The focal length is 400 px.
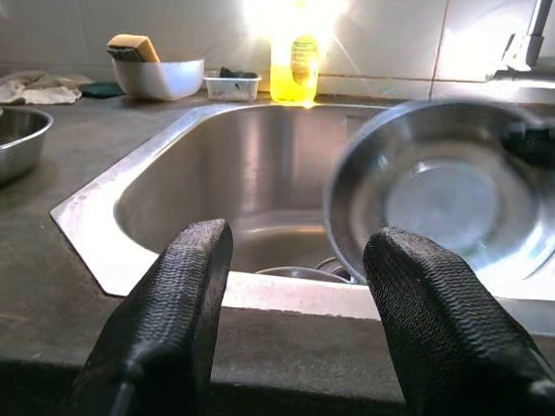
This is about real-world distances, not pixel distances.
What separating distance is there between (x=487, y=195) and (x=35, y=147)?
0.337m

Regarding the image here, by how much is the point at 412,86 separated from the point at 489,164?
382 millimetres

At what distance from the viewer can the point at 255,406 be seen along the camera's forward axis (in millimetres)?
131

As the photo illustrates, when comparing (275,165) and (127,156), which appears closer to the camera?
(127,156)

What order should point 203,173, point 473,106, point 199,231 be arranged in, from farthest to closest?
point 203,173
point 473,106
point 199,231

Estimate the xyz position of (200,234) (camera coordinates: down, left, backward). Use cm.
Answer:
(0.6, 1.7, -8.7)

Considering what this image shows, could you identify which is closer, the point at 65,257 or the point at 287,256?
the point at 65,257

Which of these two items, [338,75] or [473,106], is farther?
[338,75]

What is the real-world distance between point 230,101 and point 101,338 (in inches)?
21.62

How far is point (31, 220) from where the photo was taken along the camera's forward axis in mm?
229

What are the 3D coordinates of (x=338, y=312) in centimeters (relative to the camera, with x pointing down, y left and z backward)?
(4.3, -2.5, -16.3)

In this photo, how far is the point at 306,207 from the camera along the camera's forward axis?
0.634 meters

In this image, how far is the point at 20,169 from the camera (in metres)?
0.279

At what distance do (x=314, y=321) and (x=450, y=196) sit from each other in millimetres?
194

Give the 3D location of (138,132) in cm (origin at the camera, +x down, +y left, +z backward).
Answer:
(-8.0, 14.7, -41.4)

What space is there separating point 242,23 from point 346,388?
23.64 inches

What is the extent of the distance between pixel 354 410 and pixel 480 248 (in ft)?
0.707

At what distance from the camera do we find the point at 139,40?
0.514 metres

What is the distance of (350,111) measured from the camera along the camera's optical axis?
1.943 ft

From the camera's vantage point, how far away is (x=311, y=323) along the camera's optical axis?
156 mm

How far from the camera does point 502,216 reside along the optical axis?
28.9 centimetres

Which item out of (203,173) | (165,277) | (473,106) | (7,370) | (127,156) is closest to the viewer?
(165,277)

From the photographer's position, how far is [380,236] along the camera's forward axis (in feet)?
0.319
